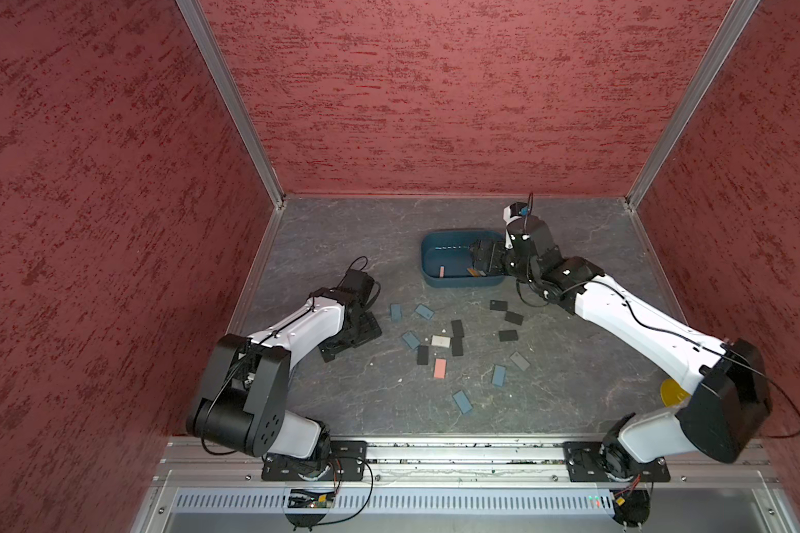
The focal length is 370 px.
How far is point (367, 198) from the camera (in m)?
1.236
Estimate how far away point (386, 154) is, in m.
1.130
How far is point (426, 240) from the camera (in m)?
1.042
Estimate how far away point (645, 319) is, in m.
0.491
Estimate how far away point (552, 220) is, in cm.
118.0
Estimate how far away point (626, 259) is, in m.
1.086
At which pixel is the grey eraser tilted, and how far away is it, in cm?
(516, 357), 89.1 cm
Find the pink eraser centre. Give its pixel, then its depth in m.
(440, 364), 0.881 m
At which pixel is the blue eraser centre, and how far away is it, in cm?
(411, 340), 91.7 cm
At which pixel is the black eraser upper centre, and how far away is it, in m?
(457, 325), 0.948 m
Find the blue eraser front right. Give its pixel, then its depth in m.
(499, 372), 0.866 m
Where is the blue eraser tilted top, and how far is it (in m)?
(423, 310), 0.969 m
